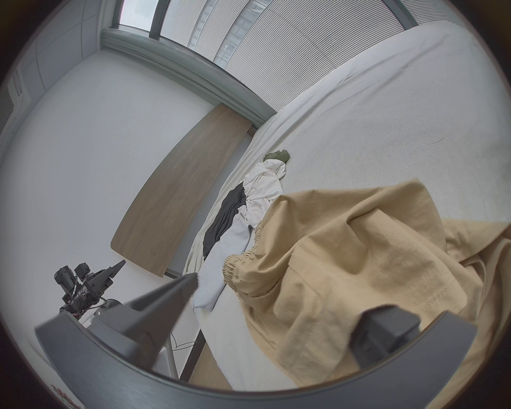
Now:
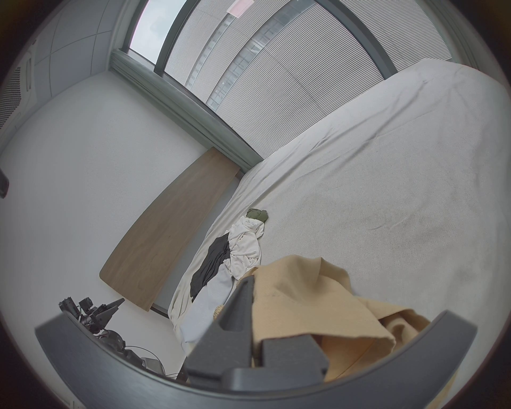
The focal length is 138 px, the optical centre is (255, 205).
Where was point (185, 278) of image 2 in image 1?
[199, 238]
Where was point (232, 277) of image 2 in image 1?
[249, 226]
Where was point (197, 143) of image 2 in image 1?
[204, 101]
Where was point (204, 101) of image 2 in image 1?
[210, 59]
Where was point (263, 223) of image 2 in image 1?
[285, 163]
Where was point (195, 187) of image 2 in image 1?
[204, 145]
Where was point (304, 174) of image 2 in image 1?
[330, 108]
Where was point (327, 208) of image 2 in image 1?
[368, 129]
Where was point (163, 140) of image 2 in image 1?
[166, 102]
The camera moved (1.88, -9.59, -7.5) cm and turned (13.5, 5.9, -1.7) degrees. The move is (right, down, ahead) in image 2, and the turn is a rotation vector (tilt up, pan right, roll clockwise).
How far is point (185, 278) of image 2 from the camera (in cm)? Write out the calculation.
Match in image 1: (199, 238)
Lens distortion: too large to triangulate
Depth: about 72.0 cm
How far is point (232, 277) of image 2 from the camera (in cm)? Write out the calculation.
Match in image 1: (249, 226)
Lens distortion: too large to triangulate
Depth: about 43.4 cm
